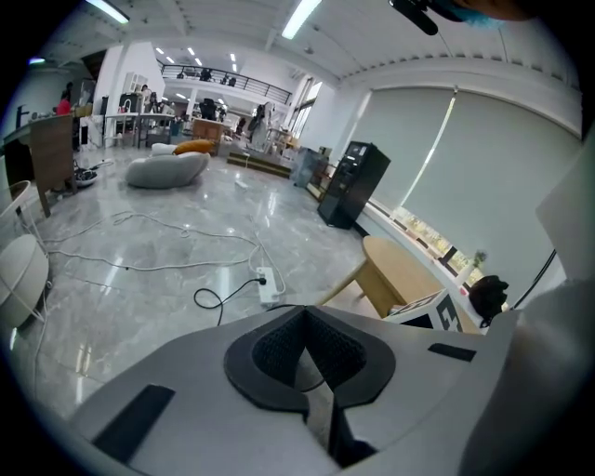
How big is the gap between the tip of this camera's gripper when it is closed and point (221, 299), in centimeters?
60.7

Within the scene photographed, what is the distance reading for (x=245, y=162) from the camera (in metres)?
2.64

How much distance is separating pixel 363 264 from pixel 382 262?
0.09m

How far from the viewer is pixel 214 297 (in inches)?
21.07

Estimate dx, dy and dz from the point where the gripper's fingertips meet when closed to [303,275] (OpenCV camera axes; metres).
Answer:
(0.006, 0.199, 0.759)

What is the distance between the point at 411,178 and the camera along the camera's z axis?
1443 millimetres

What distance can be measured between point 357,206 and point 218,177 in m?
1.88

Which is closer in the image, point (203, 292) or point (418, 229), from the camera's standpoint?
point (203, 292)

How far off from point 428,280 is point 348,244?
1.02 m

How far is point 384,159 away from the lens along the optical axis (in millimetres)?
1316

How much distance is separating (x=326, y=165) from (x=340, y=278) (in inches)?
95.81

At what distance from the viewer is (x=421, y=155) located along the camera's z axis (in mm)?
1296

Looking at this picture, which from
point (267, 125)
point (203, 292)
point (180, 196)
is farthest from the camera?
point (267, 125)

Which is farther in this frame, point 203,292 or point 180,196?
point 180,196

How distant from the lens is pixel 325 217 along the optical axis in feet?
5.71

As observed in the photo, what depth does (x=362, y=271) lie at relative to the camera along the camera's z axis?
497mm

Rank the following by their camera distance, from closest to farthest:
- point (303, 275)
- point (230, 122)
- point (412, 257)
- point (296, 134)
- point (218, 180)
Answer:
point (412, 257)
point (303, 275)
point (218, 180)
point (230, 122)
point (296, 134)

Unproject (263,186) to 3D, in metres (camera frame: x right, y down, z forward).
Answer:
(-0.572, -0.750, 2.013)

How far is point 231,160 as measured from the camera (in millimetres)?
2498

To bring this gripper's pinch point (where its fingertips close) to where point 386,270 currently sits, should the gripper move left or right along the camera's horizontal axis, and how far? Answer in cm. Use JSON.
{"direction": "right", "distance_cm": 25.6}

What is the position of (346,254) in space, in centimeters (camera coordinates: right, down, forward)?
(43.1, 17.7, 130.6)

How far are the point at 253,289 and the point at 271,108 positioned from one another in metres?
4.36

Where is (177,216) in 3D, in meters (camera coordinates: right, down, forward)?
(-0.896, -0.143, 0.812)

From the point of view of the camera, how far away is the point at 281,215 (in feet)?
4.74

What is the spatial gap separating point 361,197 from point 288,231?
0.97 metres

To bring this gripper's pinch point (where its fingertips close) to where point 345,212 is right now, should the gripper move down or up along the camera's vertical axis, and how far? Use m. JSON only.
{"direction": "up", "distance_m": 0.338}

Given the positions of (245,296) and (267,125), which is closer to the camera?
(245,296)
